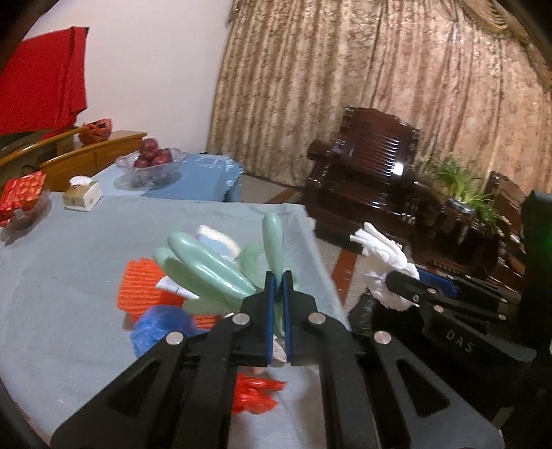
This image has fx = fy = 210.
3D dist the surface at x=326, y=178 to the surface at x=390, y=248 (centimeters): 129
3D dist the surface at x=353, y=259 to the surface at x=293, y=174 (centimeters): 126
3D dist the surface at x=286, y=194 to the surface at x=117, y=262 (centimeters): 184
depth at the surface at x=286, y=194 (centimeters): 207
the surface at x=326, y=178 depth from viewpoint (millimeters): 1391
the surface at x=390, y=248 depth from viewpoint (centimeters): 17
